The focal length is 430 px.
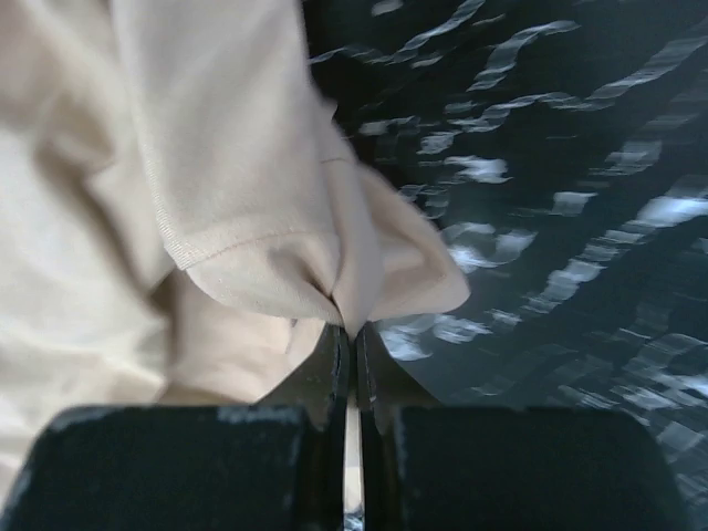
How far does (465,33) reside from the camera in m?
0.184

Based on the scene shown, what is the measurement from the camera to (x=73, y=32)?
0.169 metres

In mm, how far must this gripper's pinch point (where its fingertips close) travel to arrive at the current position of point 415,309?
52

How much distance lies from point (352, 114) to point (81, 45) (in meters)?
0.113

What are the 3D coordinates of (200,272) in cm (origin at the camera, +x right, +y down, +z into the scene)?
(-4.7, 0.1, 12.9)

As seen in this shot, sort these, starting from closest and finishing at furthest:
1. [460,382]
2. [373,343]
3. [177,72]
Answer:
1. [373,343]
2. [177,72]
3. [460,382]

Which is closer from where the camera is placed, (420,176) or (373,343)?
(373,343)

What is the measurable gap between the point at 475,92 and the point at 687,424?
9.98 inches

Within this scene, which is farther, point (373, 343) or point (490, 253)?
point (490, 253)

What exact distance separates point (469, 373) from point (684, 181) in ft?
0.490

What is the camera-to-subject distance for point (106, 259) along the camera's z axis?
192 millimetres

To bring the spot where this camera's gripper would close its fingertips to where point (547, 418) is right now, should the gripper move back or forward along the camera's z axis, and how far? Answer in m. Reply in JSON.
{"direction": "back", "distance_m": 0.116}

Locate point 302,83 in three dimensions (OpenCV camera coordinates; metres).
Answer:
(-0.019, -0.064, 0.148)

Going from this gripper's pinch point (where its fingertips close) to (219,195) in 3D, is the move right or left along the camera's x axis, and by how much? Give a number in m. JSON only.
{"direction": "left", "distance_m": 0.041}

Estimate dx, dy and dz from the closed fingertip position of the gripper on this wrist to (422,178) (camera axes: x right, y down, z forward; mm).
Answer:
(33, -64, 62)

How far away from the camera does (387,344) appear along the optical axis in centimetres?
25.3

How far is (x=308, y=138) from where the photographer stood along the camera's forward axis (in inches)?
5.61

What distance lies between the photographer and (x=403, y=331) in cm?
24.9

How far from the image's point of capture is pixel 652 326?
245 mm

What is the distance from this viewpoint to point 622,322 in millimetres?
244

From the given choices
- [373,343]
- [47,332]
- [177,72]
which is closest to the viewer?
[373,343]

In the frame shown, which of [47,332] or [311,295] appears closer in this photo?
[311,295]

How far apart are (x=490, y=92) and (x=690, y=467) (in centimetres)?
28.9

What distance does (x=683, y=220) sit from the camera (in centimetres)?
21.8

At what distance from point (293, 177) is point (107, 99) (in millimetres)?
102

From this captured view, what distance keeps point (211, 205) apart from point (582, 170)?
173 millimetres

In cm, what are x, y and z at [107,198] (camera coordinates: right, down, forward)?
(-11.0, -3.2, 18.9)
